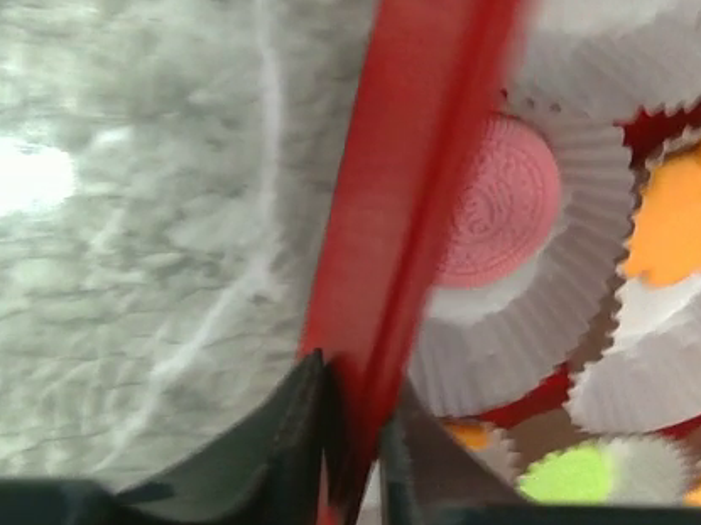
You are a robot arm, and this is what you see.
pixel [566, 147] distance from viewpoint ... 150 mm
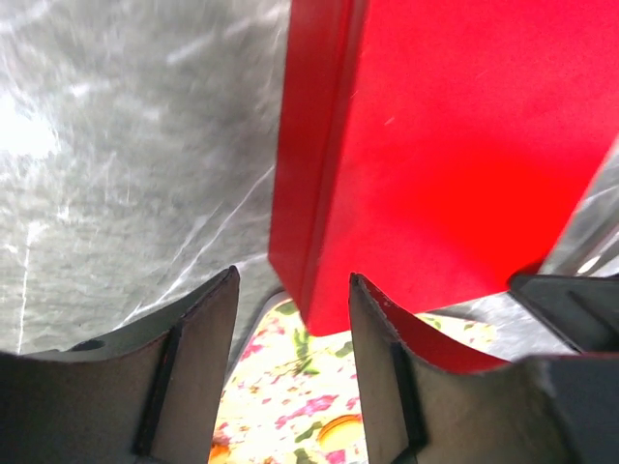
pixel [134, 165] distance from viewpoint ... 192 mm
